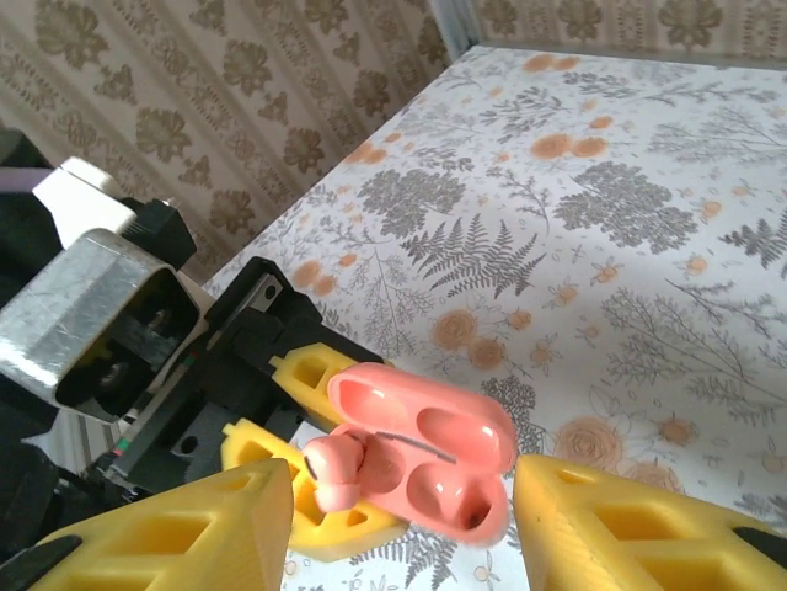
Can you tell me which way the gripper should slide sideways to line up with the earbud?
left
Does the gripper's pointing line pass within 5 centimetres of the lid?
Yes.
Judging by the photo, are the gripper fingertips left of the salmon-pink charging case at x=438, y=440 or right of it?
left
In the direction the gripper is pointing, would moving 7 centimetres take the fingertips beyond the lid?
Yes.
